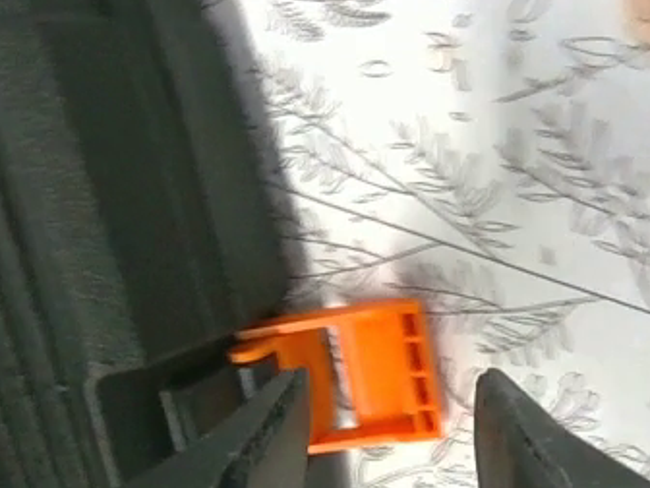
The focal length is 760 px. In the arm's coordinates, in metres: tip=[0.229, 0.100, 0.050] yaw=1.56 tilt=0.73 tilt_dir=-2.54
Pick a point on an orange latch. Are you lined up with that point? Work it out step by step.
Orange latch: pixel (380, 335)
Going straight down, the gripper lands at: (477, 319)
Offset right in the picture ~ -0.024 m
Offset up in the picture ~ -0.006 m
Picture right, in the arm's axes = (cos(yaw), sin(yaw)) = (cos(1.56), sin(1.56)) = (0.011, 1.000)
Picture up, in the arm's axes = (-sin(yaw), cos(yaw)) = (-1.000, 0.011)
Move = offset right * picture right + offset up * picture up = -0.024 * (0.011, 1.000) + (-0.006) * (-1.000, 0.011) = (0.006, -0.024) m
Target = tip + move = (0.229, 0.100) + (0.006, -0.024) = (0.235, 0.076) m
Length of the move = sqrt(0.006**2 + (-0.024)**2) = 0.025 m
Lined up (within 0.02 m)? 0.025 >= 0.02, so no
